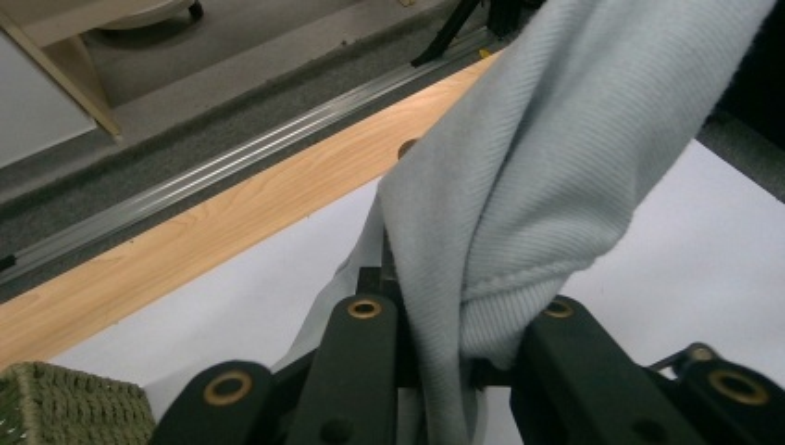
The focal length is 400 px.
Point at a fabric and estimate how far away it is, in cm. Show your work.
Pixel: (513, 191)
Endpoints: (442, 118), (613, 245)
Size in pixels = sqrt((613 - 442)^2 + (245 - 118)^2) = 213 px
Actual size ≈ 3.9 cm
Distance = focal length * actual size / size in pixels = 400 * 3.9 / 213 = 7.3 cm
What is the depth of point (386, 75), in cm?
137.1
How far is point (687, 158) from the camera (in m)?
0.424
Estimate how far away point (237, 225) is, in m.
0.436
